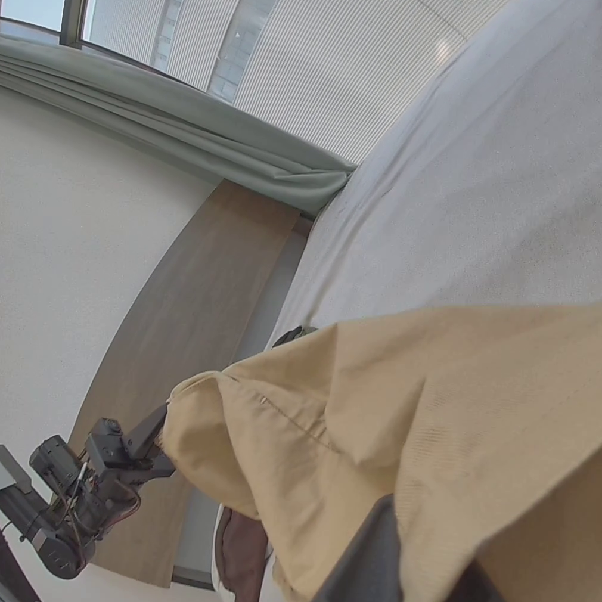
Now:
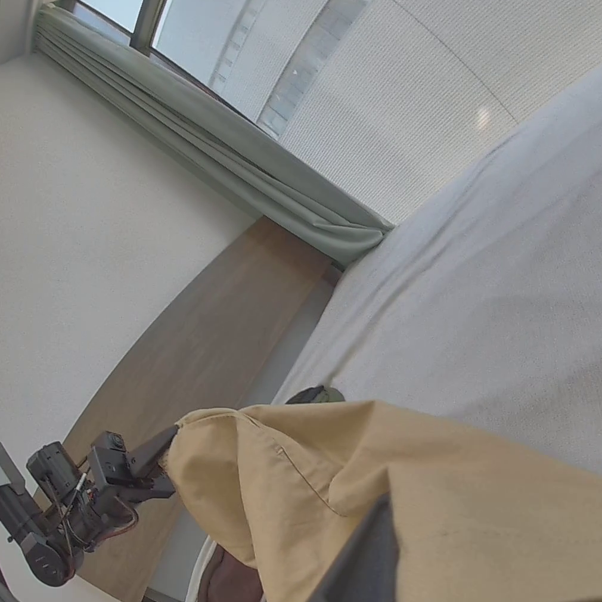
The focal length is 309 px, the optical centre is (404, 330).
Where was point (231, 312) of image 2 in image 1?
[207, 280]
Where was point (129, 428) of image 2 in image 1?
[126, 413]
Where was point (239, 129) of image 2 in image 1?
[185, 96]
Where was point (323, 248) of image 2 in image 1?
[289, 199]
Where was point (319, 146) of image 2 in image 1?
[269, 99]
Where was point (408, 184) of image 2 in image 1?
[366, 121]
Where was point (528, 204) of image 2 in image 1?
[477, 105]
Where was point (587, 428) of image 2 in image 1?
[544, 286]
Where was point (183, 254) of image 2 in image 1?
[151, 233]
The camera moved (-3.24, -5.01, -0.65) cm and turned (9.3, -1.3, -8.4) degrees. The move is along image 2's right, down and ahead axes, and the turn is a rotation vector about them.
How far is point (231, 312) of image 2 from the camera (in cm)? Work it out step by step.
Match in image 1: (207, 280)
Lens distortion: too large to triangulate
Estimated depth ≈ 103.7 cm
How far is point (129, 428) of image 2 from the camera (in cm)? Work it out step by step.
Match in image 1: (126, 413)
Lens distortion: too large to triangulate
Estimated depth ≈ 67.6 cm
